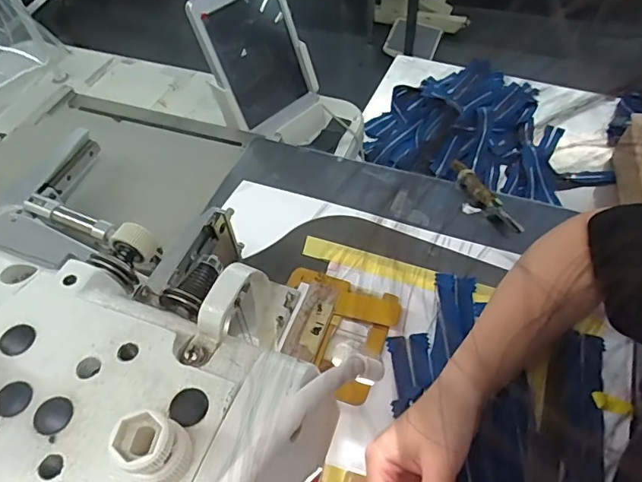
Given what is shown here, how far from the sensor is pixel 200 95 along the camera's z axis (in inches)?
34.90

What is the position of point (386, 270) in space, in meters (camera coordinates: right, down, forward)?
(0.067, 0.030, 0.498)

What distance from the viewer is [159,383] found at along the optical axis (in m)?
0.169

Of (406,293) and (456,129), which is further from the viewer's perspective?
(456,129)

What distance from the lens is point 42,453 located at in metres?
0.157

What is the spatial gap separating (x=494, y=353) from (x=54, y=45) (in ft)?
2.988

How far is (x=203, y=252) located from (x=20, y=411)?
0.820ft

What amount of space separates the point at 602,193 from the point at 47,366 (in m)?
0.952

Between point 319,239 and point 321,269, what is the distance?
0.122 feet

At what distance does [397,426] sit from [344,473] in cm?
7.7

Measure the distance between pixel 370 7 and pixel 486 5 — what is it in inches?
22.29

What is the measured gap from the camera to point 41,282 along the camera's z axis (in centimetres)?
20.2

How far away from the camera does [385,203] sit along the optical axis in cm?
54.8

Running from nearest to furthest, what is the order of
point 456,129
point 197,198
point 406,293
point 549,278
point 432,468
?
1. point 432,468
2. point 549,278
3. point 406,293
4. point 197,198
5. point 456,129

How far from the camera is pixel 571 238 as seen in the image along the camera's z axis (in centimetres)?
42.3

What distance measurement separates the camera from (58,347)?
0.180 m

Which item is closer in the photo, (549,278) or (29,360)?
(29,360)

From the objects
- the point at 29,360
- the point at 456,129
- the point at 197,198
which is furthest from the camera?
the point at 456,129

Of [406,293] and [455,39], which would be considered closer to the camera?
[406,293]

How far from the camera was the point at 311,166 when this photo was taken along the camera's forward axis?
1.954 feet

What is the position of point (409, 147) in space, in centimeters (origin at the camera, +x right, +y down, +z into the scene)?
(17.2, -18.1, 94.2)

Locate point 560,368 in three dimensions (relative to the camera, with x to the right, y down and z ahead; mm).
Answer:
(217, 115, 437)

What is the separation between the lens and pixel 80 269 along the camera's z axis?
207 millimetres
